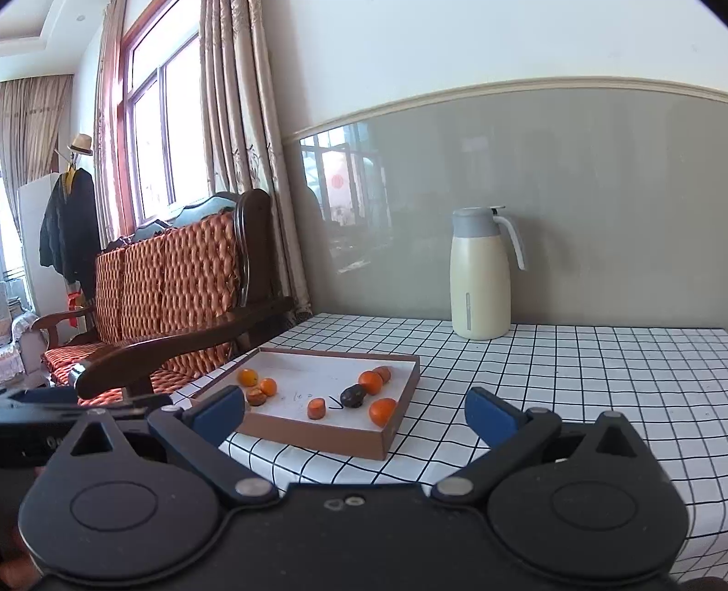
Q: Where along the depth axis is pixel column 180, row 160, counting from the camera, in cm? Reply in plain English.
A: That's 145.0cm.
Q: Where along the depth axis is pixel column 550, row 181, counting from the camera, in cm? Reply in plain English.
A: That's 65.6cm.
Q: Where along the depth axis is pixel column 263, row 227, counting from the camera, in cm? Reply in plain English.
A: That's 98.7cm.
Q: Where along the depth axis is pixel column 288, row 279, counting from the camera, in cm? Reply in plain English.
A: That's 104.9cm.
Q: Where along the depth axis is pixel column 318, row 239, counting from the camera, in cm? Reply in plain English.
A: That's 102.2cm.
Q: Where along the depth axis is pixel column 457, row 372, counting from the camera, in cm? Reply in plain English.
A: That's 58.3cm.
Q: What's the z-distance of pixel column 302, row 537 from the camera, in cm? Reply in plain English.
A: It's roughly 4.3cm from the lens.
Q: Measure the straight-line distance from pixel column 180, row 160 to pixel column 302, row 537. (Unit: cm) Reply in plain English.
A: Looks like 182.3cm.
